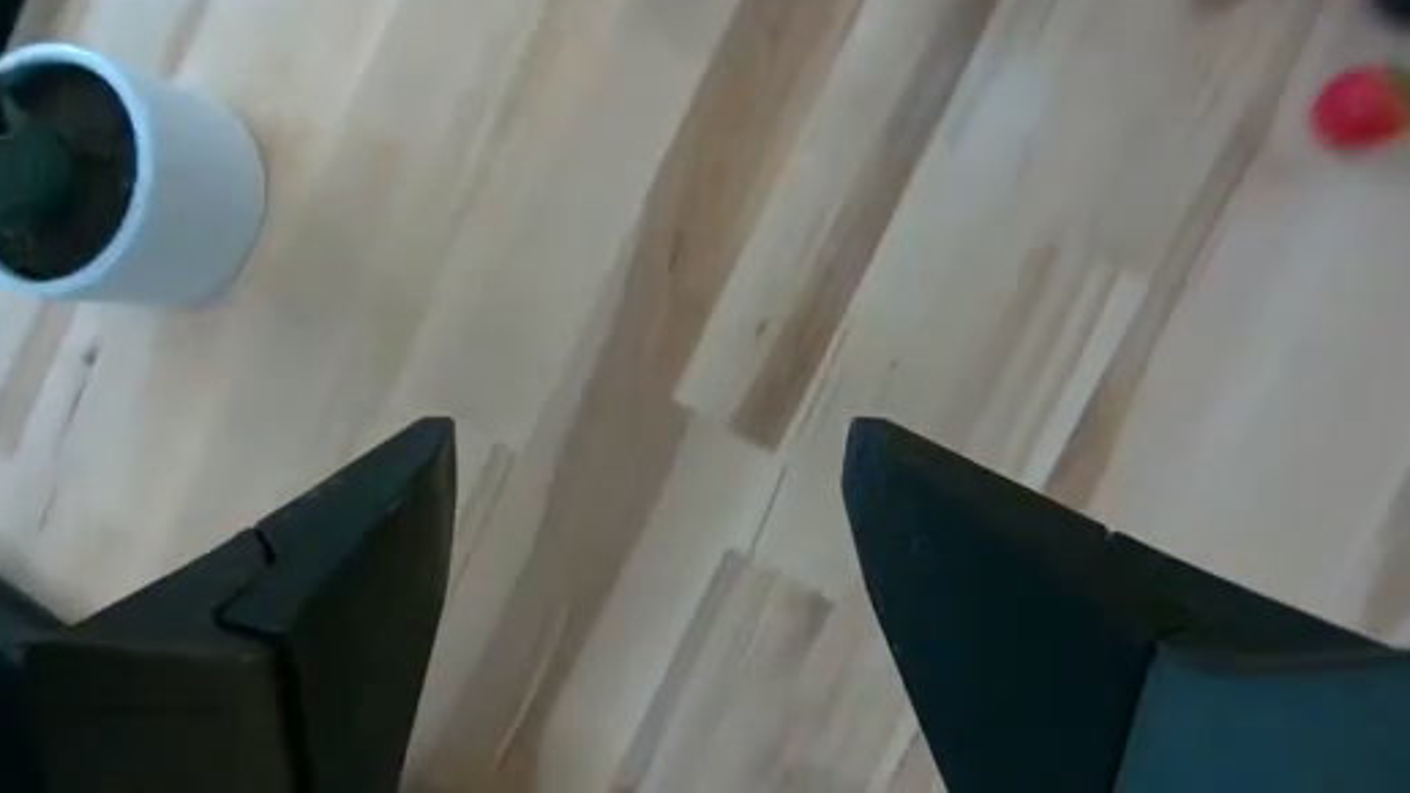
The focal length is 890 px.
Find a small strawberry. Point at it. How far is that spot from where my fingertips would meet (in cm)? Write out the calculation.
Where the fingertips would meet: pixel (669, 464), depth ≈ 11.0 cm
Small strawberry: pixel (1378, 99), depth ≈ 28.0 cm
Forward = object depth - fingertip depth = 28.0 - 11.0 = 17.0 cm
Right of the fingertips ≈ 24.3 cm
Down from the fingertips ≈ -8.6 cm
Distance = √(forward² + right² + down²) = √(17.0² + 24.3² + (-8.6)²) = 30.9 cm
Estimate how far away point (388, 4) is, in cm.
38.0
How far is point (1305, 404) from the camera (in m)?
0.295
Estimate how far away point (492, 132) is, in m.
0.367
